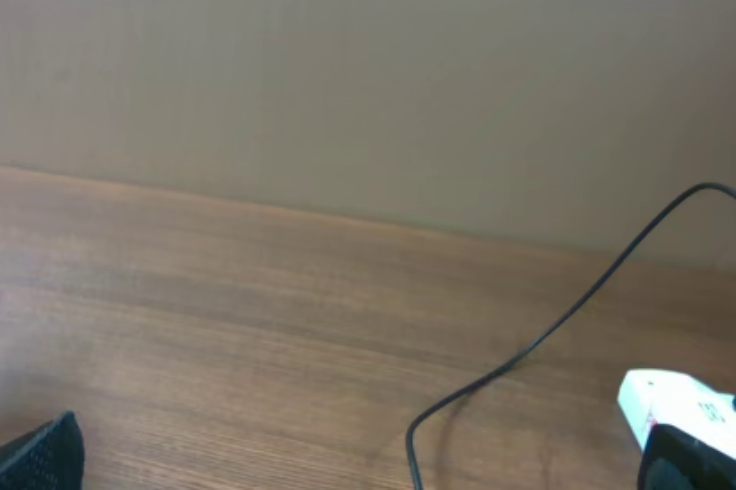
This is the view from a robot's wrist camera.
Suppose two copies of the white adapter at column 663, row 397 slid sideways at the same speed in opposite directions. Which way, right or left, is the one that exits the photo last going? Format: JSON

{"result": "left"}

If a printed copy of the photo were rotated by 180 degrees once, where would the white adapter be, left or right? Format: JSON

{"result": "left"}

